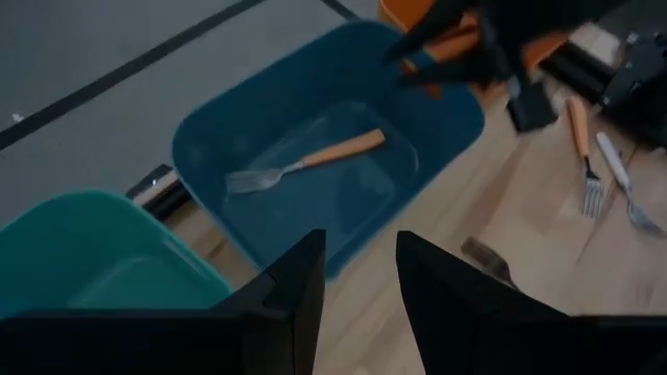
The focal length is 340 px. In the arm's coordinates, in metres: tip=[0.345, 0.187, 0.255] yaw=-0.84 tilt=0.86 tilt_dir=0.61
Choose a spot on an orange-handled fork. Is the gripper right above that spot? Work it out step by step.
Orange-handled fork: at (302, 165)
Where the gripper would land: (309, 334)
Error right in the picture ≈ -0.017 m
Error up in the picture ≈ 0.185 m
Picture right, in the arm's axes = (cos(yaw), sin(yaw)) = (cos(-0.84), sin(-0.84)) = (0.667, -0.745)
Picture up, in the arm's axes = (-sin(yaw), cos(yaw)) = (0.745, 0.667)
Move = error right × picture right + error up × picture up = -0.017 × (0.667, -0.745) + 0.185 × (0.745, 0.667) = (0.126, 0.136) m
Target = tip + move = (0.345, 0.187) + (0.126, 0.136) = (0.471, 0.323) m
Length of the move = √(0.126² + 0.136²) = 0.185 m
Lined up (within 0.02 m)? 0.185 ≥ 0.02, so no
